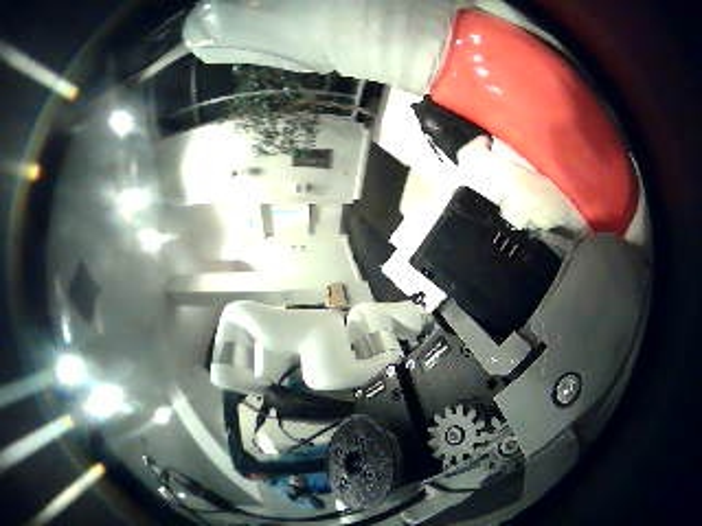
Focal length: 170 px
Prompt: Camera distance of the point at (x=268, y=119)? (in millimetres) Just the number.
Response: 1342

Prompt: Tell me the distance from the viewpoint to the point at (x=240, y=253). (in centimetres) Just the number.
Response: 374.0

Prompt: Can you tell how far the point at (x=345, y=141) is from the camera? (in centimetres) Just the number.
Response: 261.9

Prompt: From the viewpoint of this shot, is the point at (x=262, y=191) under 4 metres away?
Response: Yes.

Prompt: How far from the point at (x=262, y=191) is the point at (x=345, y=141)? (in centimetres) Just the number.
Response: 183.2

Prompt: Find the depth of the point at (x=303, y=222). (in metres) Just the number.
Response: 3.767

